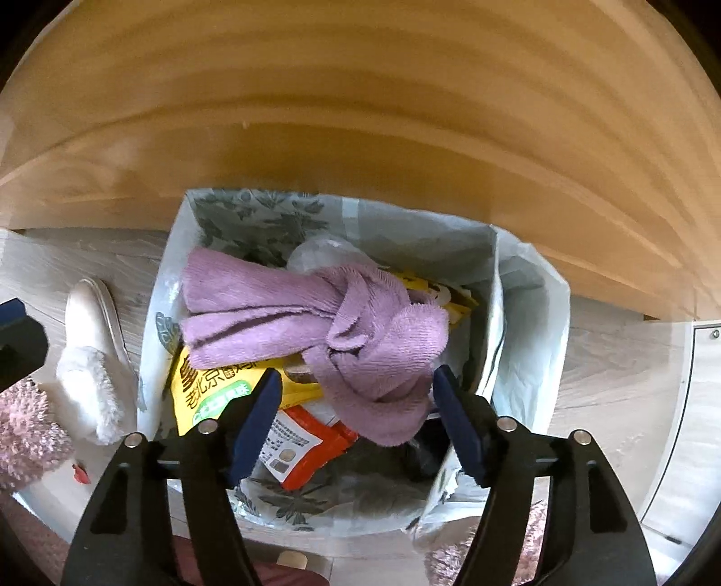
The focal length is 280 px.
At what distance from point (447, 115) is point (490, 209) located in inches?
2.39

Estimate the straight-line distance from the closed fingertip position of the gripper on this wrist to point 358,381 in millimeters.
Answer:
3

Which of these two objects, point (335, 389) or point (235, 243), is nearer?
point (335, 389)

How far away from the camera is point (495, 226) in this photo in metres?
0.126

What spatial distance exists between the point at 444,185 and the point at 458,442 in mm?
97

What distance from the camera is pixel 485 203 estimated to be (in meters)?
0.108

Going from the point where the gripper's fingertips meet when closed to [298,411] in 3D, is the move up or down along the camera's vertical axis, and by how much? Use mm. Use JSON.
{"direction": "down", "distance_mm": 27}

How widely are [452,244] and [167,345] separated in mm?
176

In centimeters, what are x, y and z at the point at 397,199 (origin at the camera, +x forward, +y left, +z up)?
(12.0, -1.8, 4.5)

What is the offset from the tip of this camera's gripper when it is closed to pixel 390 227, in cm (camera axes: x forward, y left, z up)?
(1.2, -1.6, 7.4)

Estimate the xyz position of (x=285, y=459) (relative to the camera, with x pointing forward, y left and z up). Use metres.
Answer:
(0.143, 0.044, -0.097)

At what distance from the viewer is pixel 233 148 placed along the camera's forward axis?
0.290 feet

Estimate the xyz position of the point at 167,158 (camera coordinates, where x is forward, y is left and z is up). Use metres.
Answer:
(0.090, 0.085, 0.062)

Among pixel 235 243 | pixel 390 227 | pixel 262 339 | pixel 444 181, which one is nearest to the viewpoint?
pixel 444 181

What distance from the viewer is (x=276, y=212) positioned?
135 mm

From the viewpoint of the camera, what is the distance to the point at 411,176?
10.0 centimetres

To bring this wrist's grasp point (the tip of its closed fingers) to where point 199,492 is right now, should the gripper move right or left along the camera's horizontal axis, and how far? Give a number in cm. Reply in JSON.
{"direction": "left", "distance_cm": 4.2}

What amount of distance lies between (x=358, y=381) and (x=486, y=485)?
0.078 meters

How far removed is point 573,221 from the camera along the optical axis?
0.100 metres

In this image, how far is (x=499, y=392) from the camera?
0.612 ft

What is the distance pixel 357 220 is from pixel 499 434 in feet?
0.380

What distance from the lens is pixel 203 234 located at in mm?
149

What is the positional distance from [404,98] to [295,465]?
0.182m

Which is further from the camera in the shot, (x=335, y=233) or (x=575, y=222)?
(x=335, y=233)

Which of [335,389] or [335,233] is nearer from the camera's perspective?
[335,389]

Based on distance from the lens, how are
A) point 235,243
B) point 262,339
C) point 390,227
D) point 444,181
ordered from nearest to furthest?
point 444,181 < point 262,339 < point 390,227 < point 235,243

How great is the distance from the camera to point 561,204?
91mm
